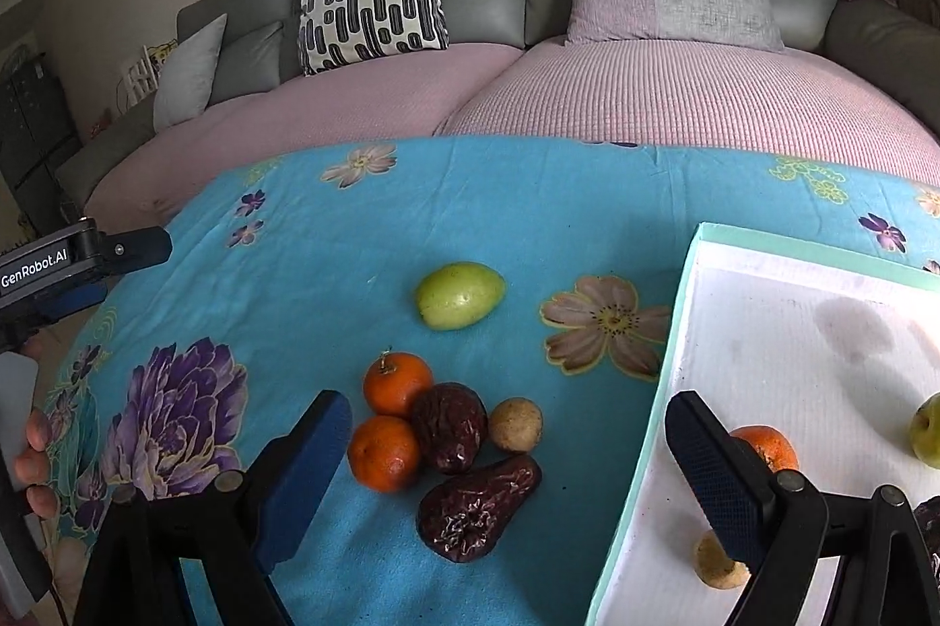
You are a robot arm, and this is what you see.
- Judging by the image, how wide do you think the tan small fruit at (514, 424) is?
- 0.9 inches.
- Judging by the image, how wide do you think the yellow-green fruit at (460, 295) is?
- 2.0 inches.
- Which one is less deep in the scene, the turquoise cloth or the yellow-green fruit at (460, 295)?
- The yellow-green fruit.
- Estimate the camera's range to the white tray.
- 7.2 inches.
